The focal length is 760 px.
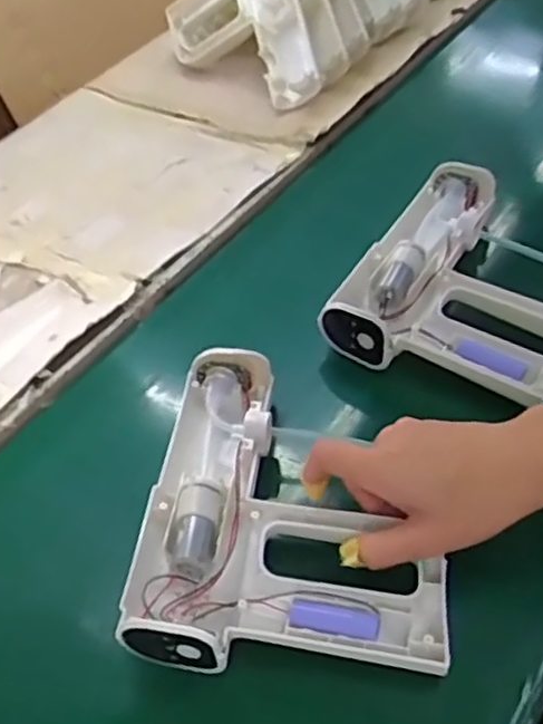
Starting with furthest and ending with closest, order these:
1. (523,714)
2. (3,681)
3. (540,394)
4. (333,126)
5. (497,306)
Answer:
(333,126), (3,681), (497,306), (540,394), (523,714)

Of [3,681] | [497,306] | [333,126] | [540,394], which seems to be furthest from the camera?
[333,126]

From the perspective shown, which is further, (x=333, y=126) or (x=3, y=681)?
(x=333, y=126)

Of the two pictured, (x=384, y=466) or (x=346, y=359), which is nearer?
(x=384, y=466)

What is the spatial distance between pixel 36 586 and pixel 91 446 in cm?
14.4

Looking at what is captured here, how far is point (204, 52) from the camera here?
35.87 inches

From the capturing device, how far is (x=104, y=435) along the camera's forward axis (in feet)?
2.48

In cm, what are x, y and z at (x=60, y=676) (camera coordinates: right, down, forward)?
(-20.2, 30.1, 72.0)

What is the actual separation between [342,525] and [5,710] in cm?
43.3

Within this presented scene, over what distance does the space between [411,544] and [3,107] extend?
76.2 cm

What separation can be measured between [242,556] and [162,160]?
491 millimetres

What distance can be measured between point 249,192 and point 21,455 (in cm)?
33.6

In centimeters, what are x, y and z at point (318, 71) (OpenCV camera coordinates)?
(4.9, -30.1, 80.0)

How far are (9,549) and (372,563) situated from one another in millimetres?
436

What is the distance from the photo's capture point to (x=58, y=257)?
2.350ft

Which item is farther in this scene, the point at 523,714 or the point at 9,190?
the point at 9,190

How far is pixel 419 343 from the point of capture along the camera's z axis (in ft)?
1.81

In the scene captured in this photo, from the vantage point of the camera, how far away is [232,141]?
0.82 meters

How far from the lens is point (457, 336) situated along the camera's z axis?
1.809 ft

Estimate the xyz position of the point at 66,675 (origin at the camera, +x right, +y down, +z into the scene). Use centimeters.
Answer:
(-19.7, 30.1, 72.2)

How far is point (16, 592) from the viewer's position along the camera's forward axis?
2.370 feet

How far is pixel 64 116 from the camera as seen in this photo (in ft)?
2.93

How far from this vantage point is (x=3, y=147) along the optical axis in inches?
33.47
